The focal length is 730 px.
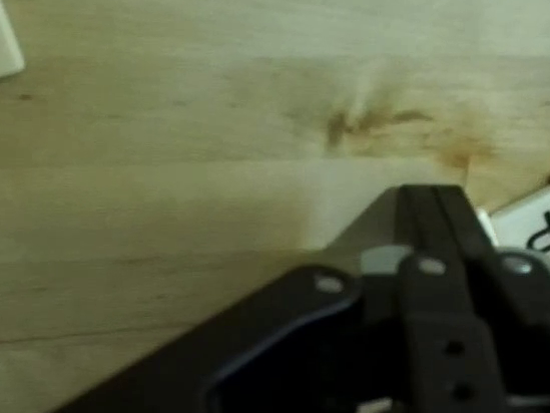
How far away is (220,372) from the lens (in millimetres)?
100

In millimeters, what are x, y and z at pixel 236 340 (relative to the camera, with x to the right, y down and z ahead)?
(-5, 19, 107)

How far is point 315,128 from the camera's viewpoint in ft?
0.527

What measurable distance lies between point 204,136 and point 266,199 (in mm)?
21

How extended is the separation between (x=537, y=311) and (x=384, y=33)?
69mm

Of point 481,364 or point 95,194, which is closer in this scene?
point 481,364

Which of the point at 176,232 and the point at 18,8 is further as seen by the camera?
the point at 176,232

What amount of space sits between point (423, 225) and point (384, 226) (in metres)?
0.030

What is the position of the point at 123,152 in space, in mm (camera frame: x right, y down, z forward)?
(-32, -12, 157)

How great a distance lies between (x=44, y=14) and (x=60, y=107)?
1.9cm

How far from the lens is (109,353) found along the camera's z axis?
180 mm

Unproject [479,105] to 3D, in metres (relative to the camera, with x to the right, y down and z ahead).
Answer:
(0.046, -0.023, 0.164)

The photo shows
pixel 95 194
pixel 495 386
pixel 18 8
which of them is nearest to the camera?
pixel 495 386

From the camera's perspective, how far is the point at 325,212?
170mm

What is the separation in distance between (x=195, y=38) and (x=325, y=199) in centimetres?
4.8

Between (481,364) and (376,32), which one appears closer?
(481,364)

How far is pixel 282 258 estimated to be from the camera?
17.5 cm

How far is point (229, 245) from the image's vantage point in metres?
0.171

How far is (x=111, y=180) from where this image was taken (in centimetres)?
15.9

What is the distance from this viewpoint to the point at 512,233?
177mm

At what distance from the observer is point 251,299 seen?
0.386 ft

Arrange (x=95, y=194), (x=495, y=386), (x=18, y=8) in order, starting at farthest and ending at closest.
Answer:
(x=95, y=194), (x=18, y=8), (x=495, y=386)

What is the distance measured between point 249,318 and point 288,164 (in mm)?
58
